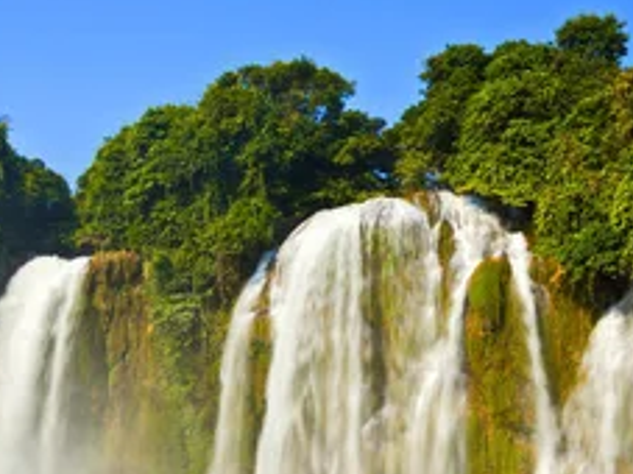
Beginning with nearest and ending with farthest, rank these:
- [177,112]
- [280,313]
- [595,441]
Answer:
[595,441] < [280,313] < [177,112]

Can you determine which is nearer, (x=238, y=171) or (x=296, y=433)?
(x=296, y=433)

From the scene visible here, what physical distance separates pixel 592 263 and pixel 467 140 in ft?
25.4

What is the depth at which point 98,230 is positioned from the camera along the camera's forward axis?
145 ft

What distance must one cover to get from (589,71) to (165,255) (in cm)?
1566

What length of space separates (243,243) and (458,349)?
342 inches

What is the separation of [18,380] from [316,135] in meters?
14.7

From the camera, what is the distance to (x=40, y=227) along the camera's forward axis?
48.1 meters

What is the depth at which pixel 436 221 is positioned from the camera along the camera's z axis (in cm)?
3488

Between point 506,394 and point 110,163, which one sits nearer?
point 506,394

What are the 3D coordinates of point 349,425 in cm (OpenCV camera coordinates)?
(93, 542, 3272)

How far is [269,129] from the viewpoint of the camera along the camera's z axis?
1625 inches

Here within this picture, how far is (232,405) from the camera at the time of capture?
1382 inches

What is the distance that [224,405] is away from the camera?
35.3 meters

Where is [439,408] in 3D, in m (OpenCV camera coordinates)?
(3.32, 4.73, 31.60)

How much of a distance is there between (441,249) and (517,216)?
2.53m

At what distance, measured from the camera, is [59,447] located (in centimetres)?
3889

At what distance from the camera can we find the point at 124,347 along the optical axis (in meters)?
39.5

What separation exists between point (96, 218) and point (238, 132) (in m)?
7.21

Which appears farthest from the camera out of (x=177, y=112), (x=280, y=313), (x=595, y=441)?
(x=177, y=112)

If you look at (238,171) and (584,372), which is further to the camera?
(238,171)

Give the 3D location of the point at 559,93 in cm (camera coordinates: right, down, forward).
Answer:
(727, -433, 3601)

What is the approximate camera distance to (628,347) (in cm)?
2974
